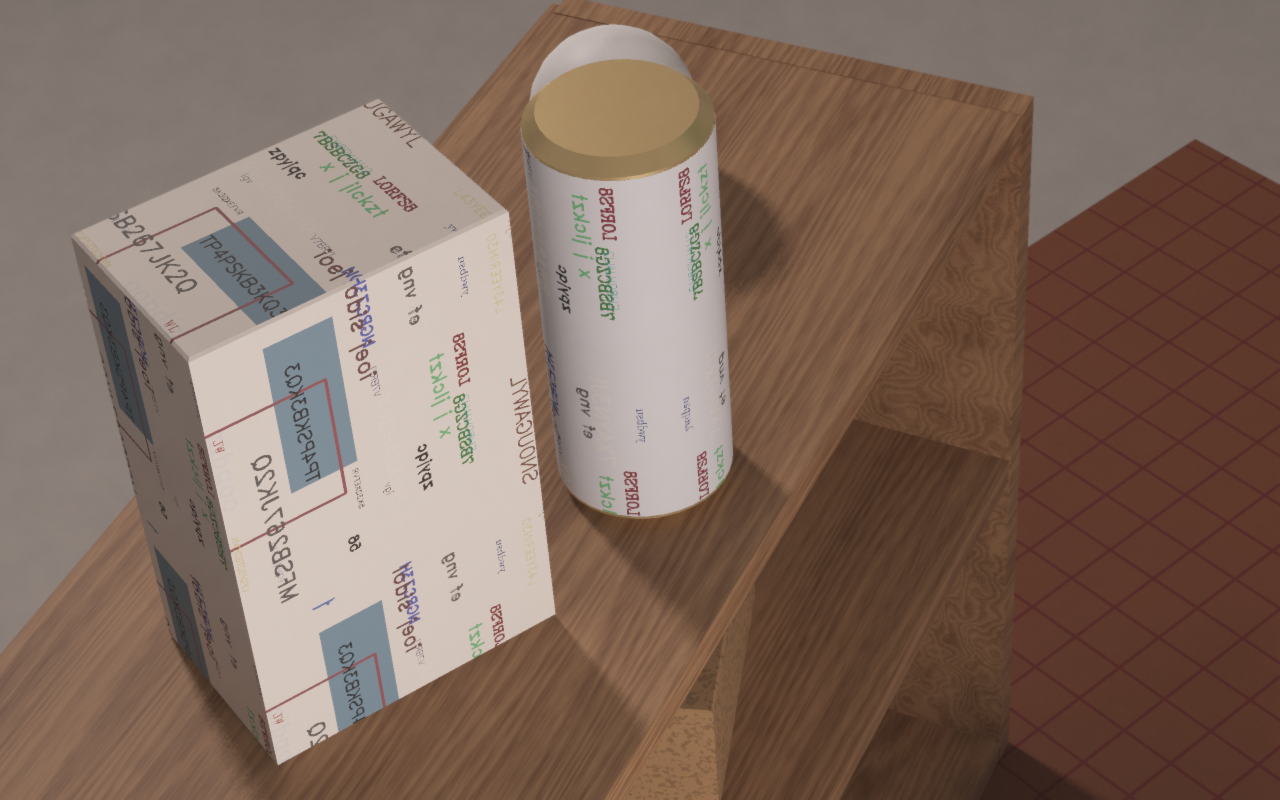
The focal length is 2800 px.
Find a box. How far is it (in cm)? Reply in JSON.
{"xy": [325, 421], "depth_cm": 70.9}
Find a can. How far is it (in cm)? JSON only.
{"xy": [631, 285], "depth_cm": 76.8}
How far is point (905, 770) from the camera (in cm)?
118.0
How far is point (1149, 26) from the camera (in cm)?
280.0
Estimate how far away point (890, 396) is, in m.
1.086
